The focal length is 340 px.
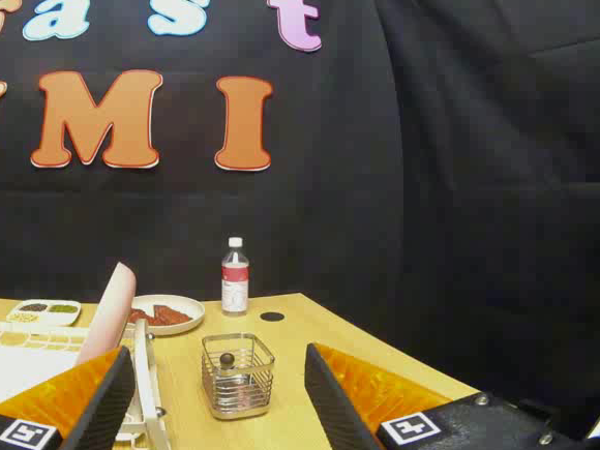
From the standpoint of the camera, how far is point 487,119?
76.8 centimetres

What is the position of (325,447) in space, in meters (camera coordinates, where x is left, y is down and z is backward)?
(-0.045, 0.255, -0.273)

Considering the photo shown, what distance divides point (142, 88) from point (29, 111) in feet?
1.042

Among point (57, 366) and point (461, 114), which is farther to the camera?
point (461, 114)

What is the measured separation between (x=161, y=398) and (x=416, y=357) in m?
0.848

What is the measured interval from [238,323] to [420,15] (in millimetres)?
1147

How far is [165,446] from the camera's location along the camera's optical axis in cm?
21.8

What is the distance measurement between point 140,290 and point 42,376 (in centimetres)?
46.6

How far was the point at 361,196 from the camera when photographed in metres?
0.974

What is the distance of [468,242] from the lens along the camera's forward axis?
0.847 metres

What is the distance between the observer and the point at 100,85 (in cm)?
69.1

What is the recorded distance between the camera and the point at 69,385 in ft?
0.294

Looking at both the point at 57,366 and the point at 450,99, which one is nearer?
the point at 57,366

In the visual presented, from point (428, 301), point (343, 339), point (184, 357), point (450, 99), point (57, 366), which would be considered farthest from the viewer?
point (428, 301)

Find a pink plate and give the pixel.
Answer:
[110,312]

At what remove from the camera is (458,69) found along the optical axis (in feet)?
2.644

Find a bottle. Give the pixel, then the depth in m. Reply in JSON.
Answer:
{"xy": [236, 277], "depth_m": 0.668}

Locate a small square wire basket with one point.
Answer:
(238, 375)

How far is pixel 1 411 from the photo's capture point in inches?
2.28

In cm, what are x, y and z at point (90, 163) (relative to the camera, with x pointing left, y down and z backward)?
(50.3, -17.3, -69.9)

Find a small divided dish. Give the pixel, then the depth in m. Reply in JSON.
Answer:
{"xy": [45, 311], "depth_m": 0.523}
